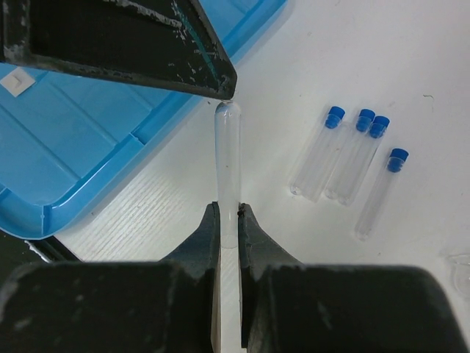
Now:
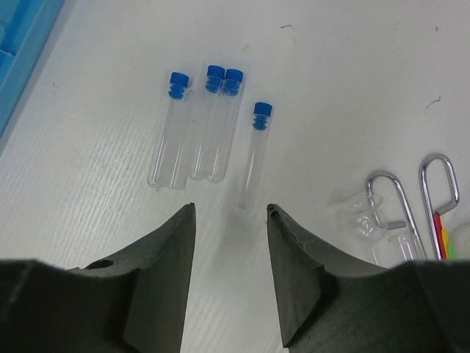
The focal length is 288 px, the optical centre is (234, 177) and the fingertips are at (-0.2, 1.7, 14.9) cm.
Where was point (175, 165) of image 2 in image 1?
[313, 181]
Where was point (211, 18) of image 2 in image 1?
[369, 74]
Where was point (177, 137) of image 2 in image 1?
[321, 158]
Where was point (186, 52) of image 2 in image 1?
[344, 94]
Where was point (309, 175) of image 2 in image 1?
[427, 223]
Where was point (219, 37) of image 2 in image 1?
[372, 90]
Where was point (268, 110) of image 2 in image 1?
[404, 156]
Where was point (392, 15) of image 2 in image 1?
out of view
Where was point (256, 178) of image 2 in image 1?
[380, 212]
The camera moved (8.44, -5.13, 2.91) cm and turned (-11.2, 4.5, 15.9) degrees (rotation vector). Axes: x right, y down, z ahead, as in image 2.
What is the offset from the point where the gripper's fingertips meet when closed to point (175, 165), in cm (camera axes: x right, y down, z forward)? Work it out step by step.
Same point in image 1: (313, 181)
Lens distortion: small
With the camera's turn undone = (313, 181) rotated by (11.2, -4.5, -15.9) degrees = (281, 106)
Shift in x = 281 − 175 = 106 px
Pixels from centre = 281 − 234 = 47 px
Depth = (focal length × move right − pixels from centre × move ahead) ÷ shift = (288 × 8.44 − 47 × 2.91) ÷ 106 = (2430.72 − 136.77) ÷ 106 = 2293.95 ÷ 106 = 21.6 cm
Right of the camera = (x − centre x) × depth ÷ focal length = (175 − 234) × 21.6 ÷ 288 = -4.4 cm
Down from the camera = (y − centre y) × depth ÷ focal length = (165 − 177) × 21.6 ÷ 288 = -0.9 cm
Offset = (right, down, depth) − fingertips = (-4.4, -0.9, 21.6) − (-0.2, 1.7, 14.9) = (-4.2, -2.6, 6.7) cm
Would closing now pinch that exact spot? no
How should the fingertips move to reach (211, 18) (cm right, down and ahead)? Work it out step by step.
Same point in image 1: (369, 74)
Lens distortion: small
With the camera's turn undone = (369, 74) rotated by (11.2, -4.5, -15.9) degrees = (312, -24)
Shift in x = 312 − 211 = 101 px
Pixels from centre = 312 − 234 = 78 px
Depth = (focal length × move right − pixels from centre × move ahead) ÷ shift = (288 × 8.44 − 78 × 2.91) ÷ 101 = (2430.72 − 226.98) ÷ 101 = 2203.74 ÷ 101 = 21.8 cm
Right of the camera ≈ -1.8 cm
Down from the camera ≈ -12.2 cm
Offset = (right, down, depth) − fingertips = (-1.8, -12.2, 21.8) − (-0.2, 1.7, 14.9) = (-1.6, -13.9, 6.9) cm
Would closing now pinch that exact spot? no
